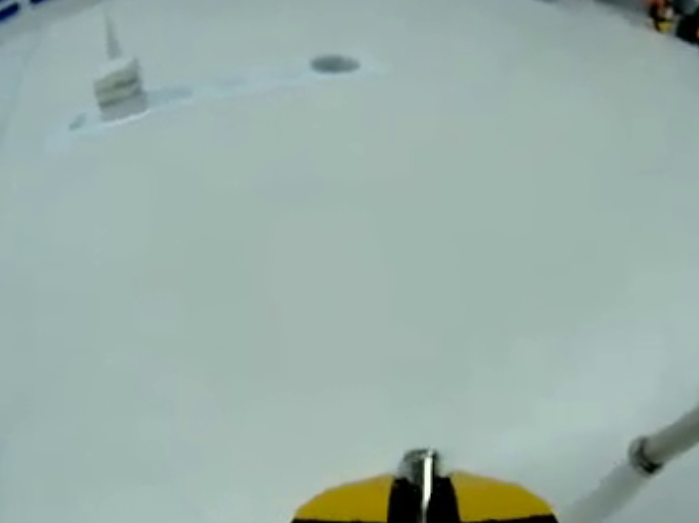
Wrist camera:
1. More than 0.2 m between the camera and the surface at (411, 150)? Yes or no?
yes
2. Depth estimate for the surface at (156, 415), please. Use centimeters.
Around 13.1 cm.
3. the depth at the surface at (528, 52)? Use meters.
The surface at (528, 52) sits about 0.398 m away.
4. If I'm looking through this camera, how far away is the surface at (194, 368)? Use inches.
That's 5.7 in.
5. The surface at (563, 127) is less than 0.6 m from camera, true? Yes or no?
yes
